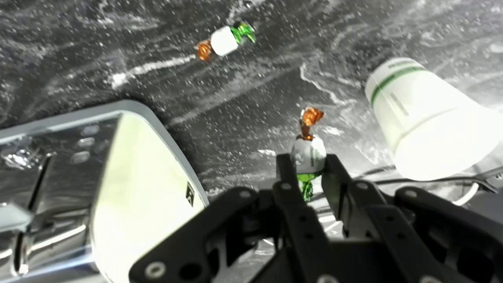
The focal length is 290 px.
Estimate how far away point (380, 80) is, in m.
0.30
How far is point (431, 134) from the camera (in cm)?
23.9
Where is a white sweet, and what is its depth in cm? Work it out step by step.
Location: (224, 44)
Endpoints: (211, 46), (233, 36)
Span in pixels = √((233 − 211)² + (46 − 36)²) = 24 px
Actual span ≈ 2.2 cm
Distance = focal length × actual span / span in pixels = 290 × 2.2 / 24 = 26.6 cm
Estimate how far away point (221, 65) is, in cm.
28.9
